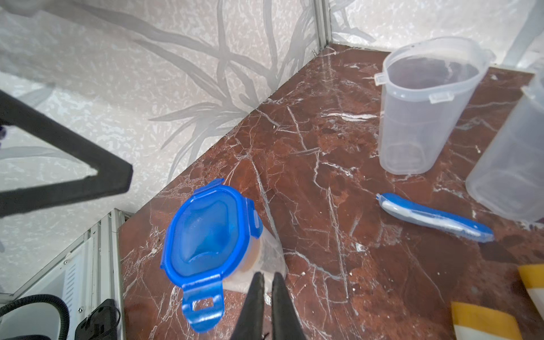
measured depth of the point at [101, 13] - 32 cm.
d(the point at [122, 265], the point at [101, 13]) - 43 cm.
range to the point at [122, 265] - 38 cm.
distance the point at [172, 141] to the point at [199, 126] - 7 cm.
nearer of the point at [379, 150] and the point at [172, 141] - The point at [379, 150].
